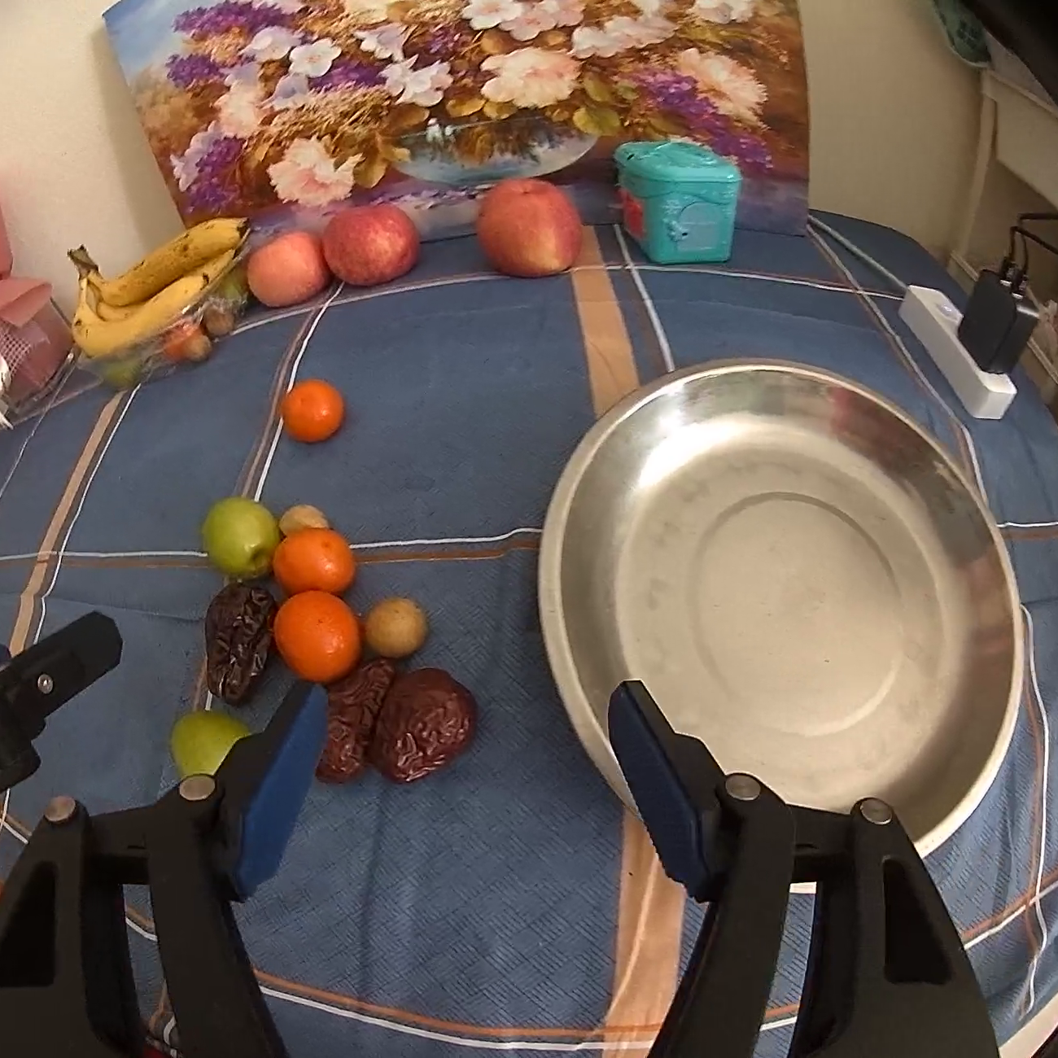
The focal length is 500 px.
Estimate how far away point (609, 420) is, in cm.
19.8
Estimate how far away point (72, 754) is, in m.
0.210
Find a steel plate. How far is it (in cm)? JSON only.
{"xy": [762, 545], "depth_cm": 19.1}
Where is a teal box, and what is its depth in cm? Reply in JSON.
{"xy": [680, 192], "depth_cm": 24.0}
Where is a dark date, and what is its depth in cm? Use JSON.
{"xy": [427, 718], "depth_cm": 16.1}
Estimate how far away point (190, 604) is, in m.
0.239
